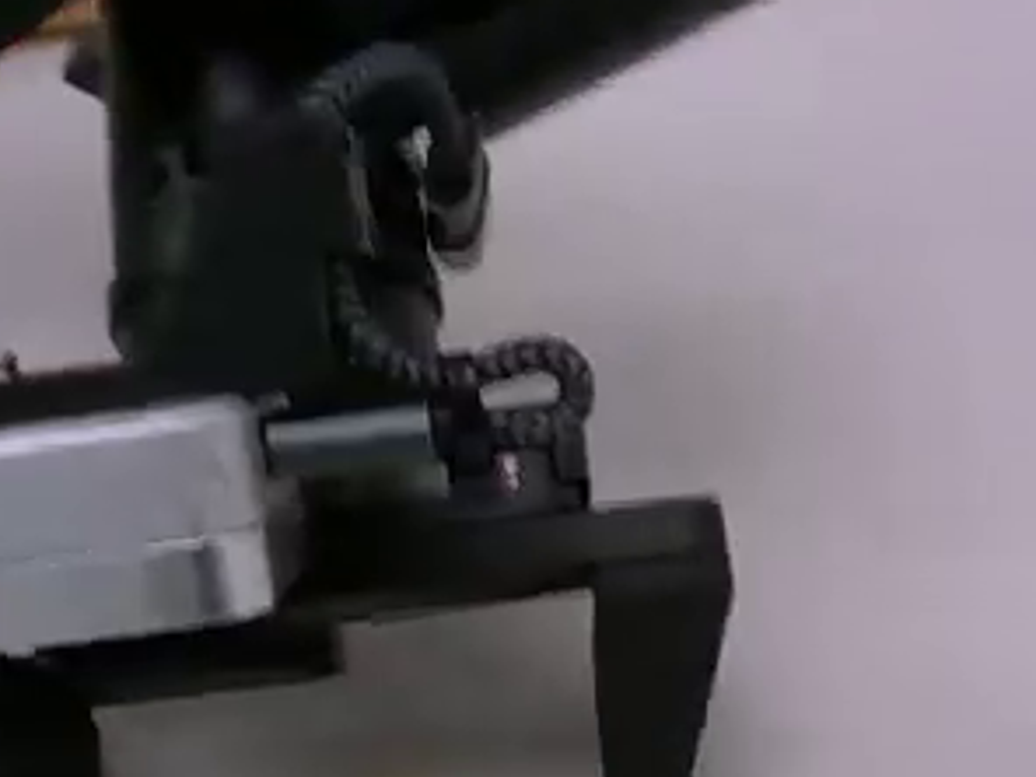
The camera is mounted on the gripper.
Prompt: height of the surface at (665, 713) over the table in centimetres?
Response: 5.6

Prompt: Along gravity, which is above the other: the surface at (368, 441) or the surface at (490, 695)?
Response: surface at (368, 441)

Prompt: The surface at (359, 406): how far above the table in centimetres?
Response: 11.6

